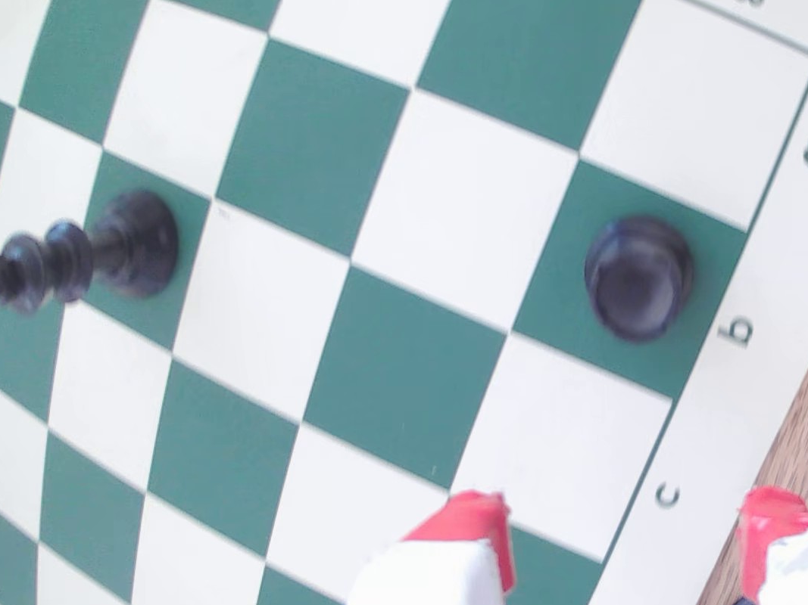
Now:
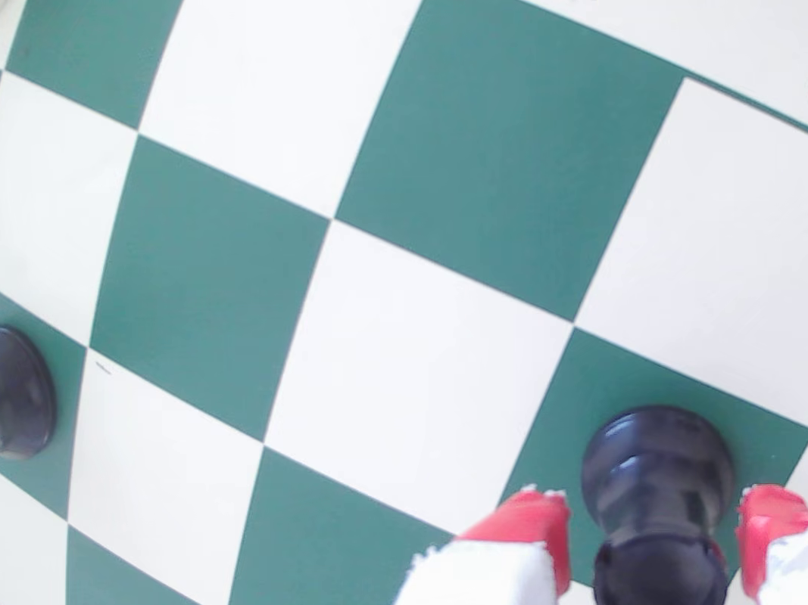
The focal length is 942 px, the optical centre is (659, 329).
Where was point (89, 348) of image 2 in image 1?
[214, 199]
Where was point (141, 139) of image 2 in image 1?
[271, 41]
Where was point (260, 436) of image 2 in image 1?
[348, 253]
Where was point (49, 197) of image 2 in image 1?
[188, 89]
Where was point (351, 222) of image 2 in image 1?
[427, 90]
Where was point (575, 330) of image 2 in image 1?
[579, 161]
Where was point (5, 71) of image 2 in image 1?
out of view
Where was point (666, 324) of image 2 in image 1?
[641, 153]
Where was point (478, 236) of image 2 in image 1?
[513, 97]
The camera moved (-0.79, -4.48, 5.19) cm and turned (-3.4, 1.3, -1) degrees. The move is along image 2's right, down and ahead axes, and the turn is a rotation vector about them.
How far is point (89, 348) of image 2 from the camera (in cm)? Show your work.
In image 1: (214, 199)
Lens distortion: too large to triangulate
Estimated depth: about 12.8 cm
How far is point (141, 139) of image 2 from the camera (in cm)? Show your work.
In image 1: (271, 41)
Lens distortion: too large to triangulate
Estimated depth: about 11.9 cm
